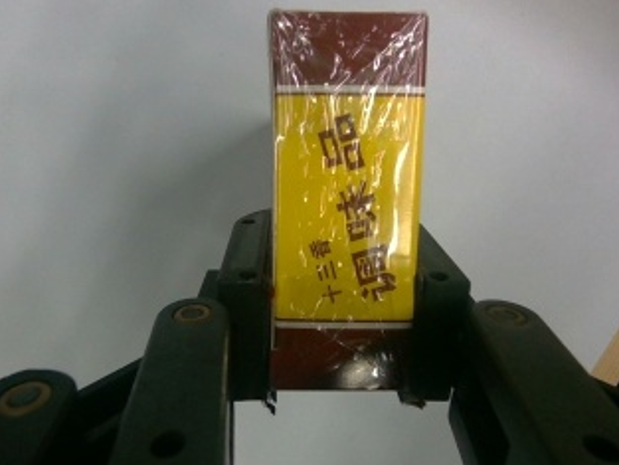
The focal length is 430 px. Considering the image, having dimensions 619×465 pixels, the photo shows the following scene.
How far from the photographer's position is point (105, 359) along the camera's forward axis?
0.190 m

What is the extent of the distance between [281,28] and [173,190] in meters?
0.125

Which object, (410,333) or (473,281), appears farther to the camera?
(473,281)

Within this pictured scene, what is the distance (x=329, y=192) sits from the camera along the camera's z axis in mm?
76

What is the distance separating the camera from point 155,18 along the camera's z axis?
174 mm

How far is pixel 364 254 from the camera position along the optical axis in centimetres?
7.7

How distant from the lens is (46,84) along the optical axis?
0.173 m

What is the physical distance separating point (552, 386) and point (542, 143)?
0.166 m

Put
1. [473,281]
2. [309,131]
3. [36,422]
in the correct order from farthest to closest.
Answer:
1. [473,281]
2. [309,131]
3. [36,422]

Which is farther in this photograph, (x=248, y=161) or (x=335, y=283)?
(x=248, y=161)

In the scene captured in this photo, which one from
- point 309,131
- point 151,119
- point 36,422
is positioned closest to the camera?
point 36,422

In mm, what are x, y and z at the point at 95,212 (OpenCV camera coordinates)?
(-93, -9, 181)

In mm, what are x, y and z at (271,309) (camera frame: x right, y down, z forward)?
(-7, 14, 79)

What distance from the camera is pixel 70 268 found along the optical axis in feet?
0.601

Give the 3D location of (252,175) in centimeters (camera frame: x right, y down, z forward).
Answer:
(-2.5, -2.5, 18.6)

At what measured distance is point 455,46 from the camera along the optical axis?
18.7 centimetres

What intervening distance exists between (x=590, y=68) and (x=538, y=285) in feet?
0.323

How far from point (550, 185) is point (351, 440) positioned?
150mm

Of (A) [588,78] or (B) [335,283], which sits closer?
(B) [335,283]

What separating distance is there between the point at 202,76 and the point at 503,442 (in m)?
0.168

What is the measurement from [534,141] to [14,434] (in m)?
0.209

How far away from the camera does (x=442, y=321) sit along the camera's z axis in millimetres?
78

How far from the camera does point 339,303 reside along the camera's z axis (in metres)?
0.078
